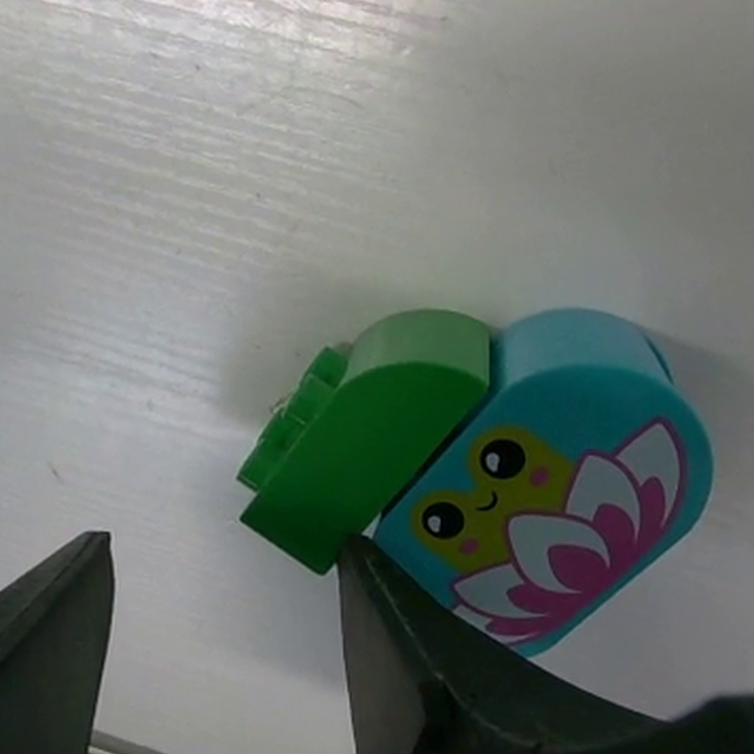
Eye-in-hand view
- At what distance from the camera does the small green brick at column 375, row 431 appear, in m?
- 0.139 m
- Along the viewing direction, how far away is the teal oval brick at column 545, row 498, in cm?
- 13.4 cm
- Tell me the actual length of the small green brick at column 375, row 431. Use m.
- 0.054 m
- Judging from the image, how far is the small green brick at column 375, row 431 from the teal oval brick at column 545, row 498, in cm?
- 2.9 cm
